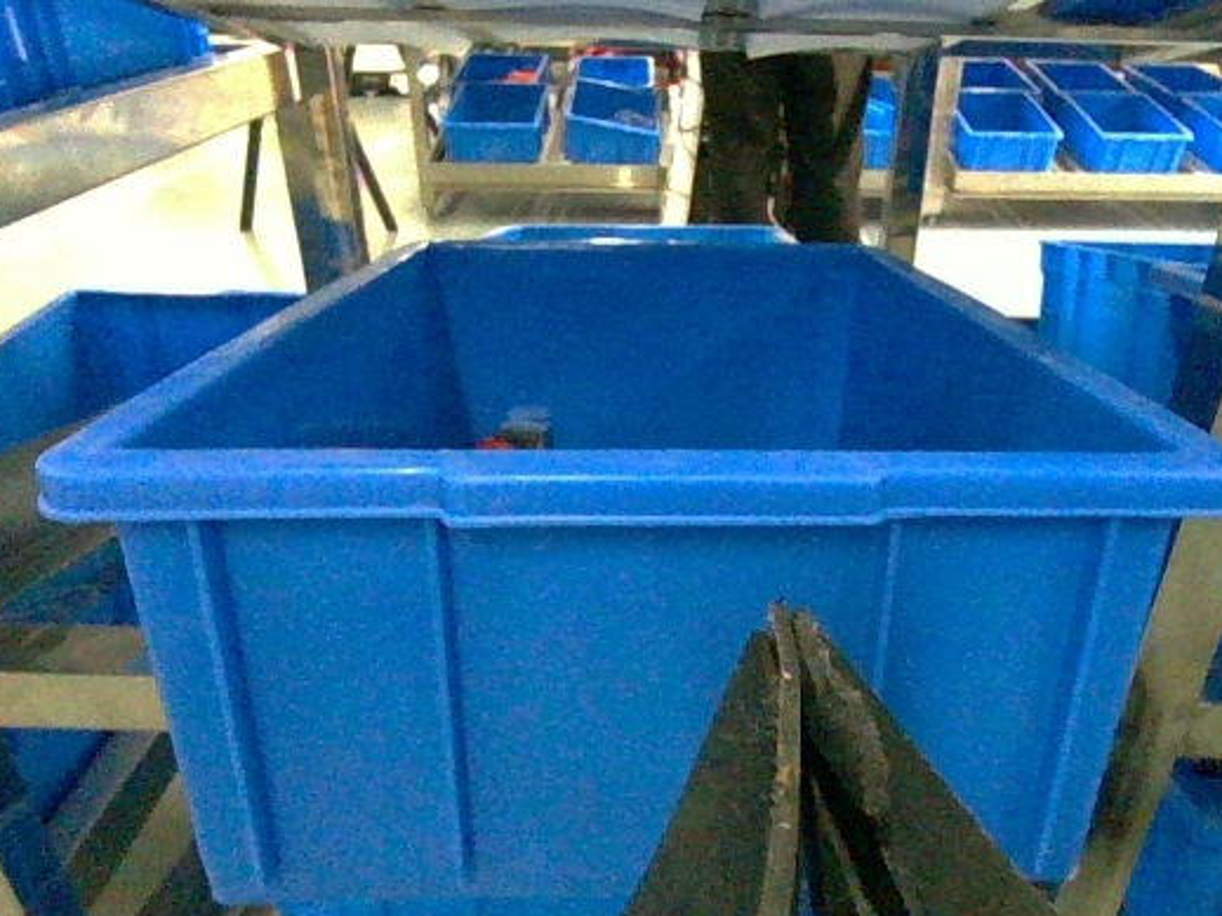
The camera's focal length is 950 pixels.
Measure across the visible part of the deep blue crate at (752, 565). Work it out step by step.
True span ≈ 30.9 cm
Edges: (132, 575), (1158, 560)
Span in pixels = √((1158 − 132)² + (575 − 560)²) = 1026 px
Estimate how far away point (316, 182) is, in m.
1.04
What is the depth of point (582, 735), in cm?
30.8
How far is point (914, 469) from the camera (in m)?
0.27
